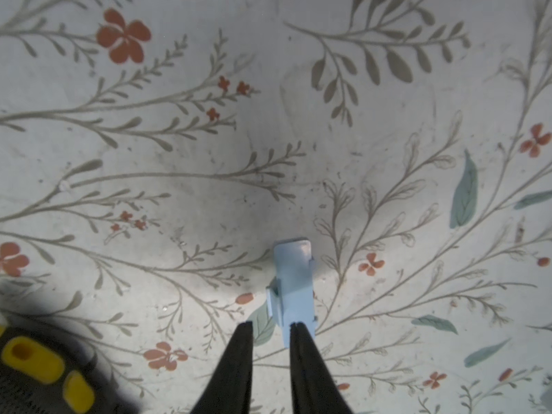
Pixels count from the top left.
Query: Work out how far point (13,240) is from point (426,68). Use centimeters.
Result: 17.0
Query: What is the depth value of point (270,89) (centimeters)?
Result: 8.3
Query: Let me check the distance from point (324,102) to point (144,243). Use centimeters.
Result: 8.9
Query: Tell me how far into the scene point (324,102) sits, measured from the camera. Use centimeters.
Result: 8.7
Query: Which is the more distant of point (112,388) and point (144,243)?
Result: point (112,388)
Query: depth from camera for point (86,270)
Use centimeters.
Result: 9.6
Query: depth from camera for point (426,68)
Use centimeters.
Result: 8.8
